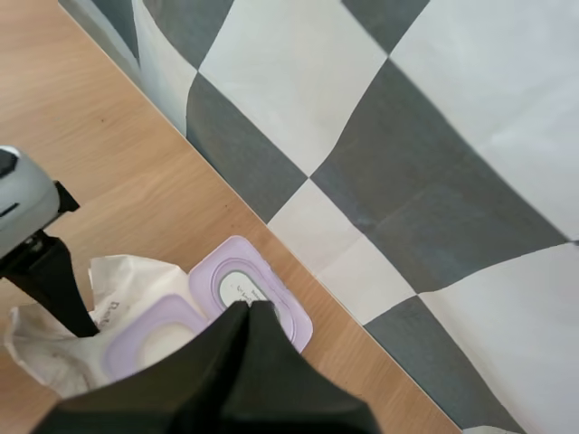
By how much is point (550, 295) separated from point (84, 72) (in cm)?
48.9

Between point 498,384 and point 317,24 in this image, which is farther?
point 498,384

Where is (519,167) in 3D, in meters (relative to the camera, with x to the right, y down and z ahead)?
(0.132, -0.031, 0.200)

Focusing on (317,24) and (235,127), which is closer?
(317,24)

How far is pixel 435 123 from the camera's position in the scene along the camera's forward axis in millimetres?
222

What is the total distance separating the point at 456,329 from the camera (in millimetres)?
314

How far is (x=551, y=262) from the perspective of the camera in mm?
219

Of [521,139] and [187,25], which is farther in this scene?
[187,25]

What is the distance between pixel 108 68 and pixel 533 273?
0.47m

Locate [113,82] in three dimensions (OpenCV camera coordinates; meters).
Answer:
(-0.206, -0.160, 0.402)

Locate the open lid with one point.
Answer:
(261, 287)

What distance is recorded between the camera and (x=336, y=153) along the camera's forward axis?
0.31 meters

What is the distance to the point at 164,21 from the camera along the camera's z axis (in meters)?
0.36

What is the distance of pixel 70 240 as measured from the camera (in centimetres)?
31.3

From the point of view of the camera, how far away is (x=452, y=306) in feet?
0.99

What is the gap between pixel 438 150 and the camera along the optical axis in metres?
0.23

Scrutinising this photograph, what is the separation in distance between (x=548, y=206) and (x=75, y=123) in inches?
16.49

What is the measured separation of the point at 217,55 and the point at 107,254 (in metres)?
0.21
